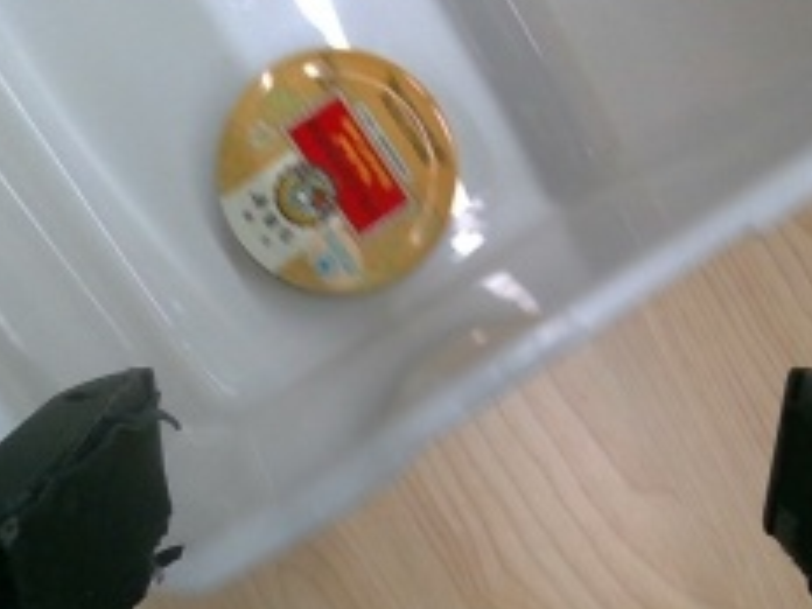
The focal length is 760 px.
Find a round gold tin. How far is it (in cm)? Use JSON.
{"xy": [341, 169], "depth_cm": 23.1}
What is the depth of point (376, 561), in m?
0.256
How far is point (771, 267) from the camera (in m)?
0.268
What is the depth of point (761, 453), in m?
0.273
